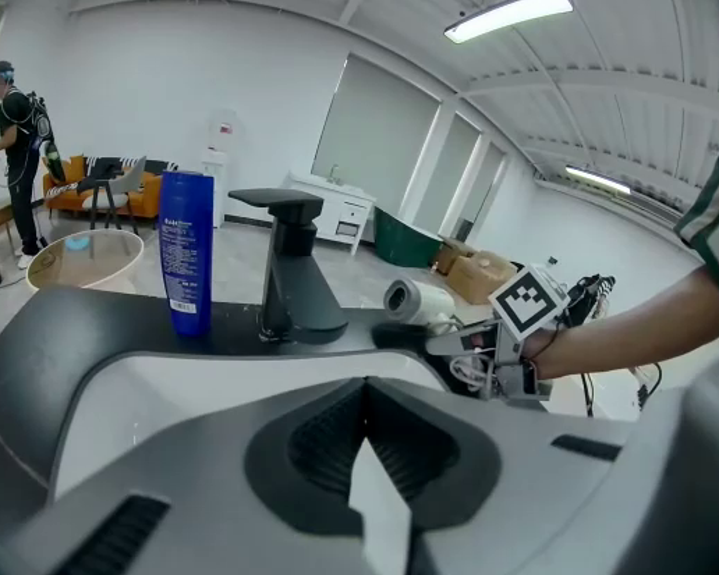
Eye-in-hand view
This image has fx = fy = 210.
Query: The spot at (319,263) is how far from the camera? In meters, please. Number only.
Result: 2.22
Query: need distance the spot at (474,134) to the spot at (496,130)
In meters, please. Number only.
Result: 0.50
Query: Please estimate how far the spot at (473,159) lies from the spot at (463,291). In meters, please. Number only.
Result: 2.36
